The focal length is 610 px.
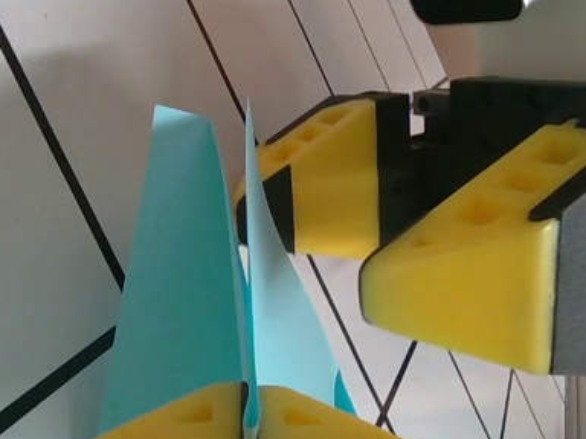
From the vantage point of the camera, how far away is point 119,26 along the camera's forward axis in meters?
0.19

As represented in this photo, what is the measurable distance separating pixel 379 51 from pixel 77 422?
35.2 cm

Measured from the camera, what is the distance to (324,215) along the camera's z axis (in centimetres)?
19.8

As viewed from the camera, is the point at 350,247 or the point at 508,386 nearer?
the point at 350,247

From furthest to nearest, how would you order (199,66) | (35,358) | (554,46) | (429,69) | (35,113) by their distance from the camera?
1. (429,69)
2. (199,66)
3. (554,46)
4. (35,113)
5. (35,358)

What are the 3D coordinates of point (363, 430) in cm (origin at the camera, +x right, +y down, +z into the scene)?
(0.9, 2.6, 7.7)

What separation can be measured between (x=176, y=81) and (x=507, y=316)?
13.8 centimetres

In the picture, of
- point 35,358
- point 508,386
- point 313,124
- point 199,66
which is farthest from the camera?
point 508,386

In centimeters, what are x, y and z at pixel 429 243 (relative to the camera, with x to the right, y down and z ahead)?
(2.9, 0.5, 13.1)

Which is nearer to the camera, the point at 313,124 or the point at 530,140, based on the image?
the point at 530,140

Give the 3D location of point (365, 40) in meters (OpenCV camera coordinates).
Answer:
(0.049, -0.123, 0.414)

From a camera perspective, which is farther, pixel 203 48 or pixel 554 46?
pixel 203 48

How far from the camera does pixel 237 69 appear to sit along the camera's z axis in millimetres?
251

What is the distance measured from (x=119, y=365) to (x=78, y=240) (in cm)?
3.5

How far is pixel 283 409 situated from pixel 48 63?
125 mm

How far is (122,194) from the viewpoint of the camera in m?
0.17

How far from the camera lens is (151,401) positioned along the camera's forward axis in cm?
13.9

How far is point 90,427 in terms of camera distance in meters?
0.14

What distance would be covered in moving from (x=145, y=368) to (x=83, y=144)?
6.6 cm

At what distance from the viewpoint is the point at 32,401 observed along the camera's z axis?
0.13 metres

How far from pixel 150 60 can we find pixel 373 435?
162mm

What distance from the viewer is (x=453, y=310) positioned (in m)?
0.13

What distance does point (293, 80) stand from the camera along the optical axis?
0.969 ft
